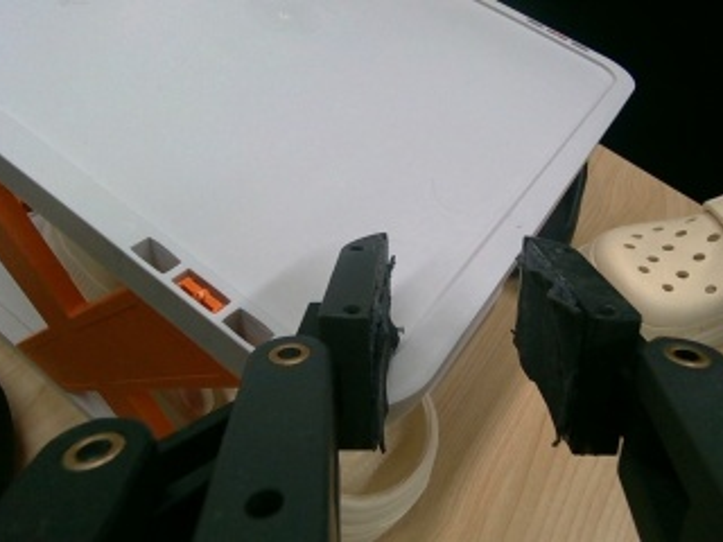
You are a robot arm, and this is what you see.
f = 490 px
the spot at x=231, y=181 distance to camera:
0.131 metres.
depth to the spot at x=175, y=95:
0.149 metres.
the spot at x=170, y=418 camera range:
0.197 metres.
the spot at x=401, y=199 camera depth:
0.139 metres.
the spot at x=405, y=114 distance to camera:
0.169 metres.
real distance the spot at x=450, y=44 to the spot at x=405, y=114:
0.068 metres.
